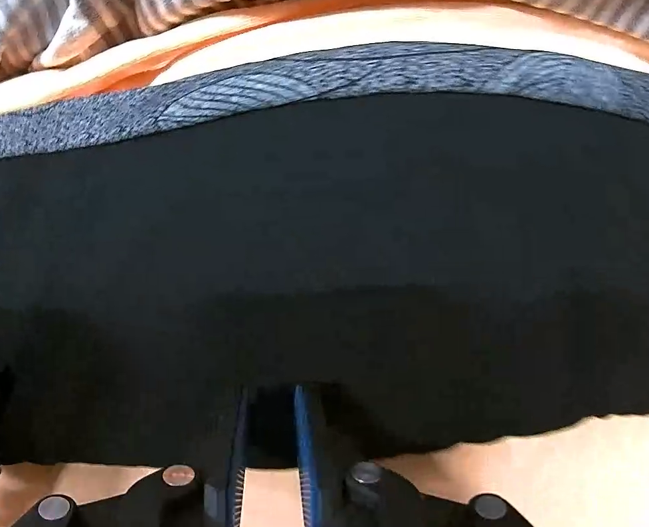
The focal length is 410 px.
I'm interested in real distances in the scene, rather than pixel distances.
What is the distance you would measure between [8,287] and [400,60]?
0.23 m

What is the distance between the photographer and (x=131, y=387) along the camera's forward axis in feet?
0.50

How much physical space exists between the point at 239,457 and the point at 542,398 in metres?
0.12

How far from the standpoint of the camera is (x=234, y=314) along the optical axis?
0.16 metres

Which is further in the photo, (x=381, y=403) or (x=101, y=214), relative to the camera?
(x=101, y=214)

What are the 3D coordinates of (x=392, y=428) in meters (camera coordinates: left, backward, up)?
(-0.026, -0.139, -0.059)

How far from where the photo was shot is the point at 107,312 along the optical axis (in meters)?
0.16

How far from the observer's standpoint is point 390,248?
0.16 metres

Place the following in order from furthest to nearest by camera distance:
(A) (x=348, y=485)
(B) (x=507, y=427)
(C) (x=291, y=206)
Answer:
1. (C) (x=291, y=206)
2. (B) (x=507, y=427)
3. (A) (x=348, y=485)

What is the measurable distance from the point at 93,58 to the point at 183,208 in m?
0.14

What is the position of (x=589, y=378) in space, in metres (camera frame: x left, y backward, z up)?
(-0.107, -0.135, -0.042)

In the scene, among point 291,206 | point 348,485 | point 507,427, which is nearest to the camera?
point 348,485

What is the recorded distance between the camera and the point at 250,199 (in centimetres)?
17.3

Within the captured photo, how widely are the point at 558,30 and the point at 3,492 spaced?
403 millimetres

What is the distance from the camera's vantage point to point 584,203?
0.501ft

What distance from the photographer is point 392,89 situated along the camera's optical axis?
0.16m

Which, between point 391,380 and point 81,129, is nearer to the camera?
point 391,380

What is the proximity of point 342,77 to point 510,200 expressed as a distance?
0.09 metres

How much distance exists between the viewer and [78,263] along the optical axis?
6.86 inches

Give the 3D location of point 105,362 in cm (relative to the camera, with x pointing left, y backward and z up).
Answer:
(9.4, -15.7, -4.2)

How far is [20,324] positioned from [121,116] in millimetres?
124

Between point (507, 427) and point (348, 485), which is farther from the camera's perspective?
point (507, 427)

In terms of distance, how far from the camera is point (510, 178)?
6.24 inches
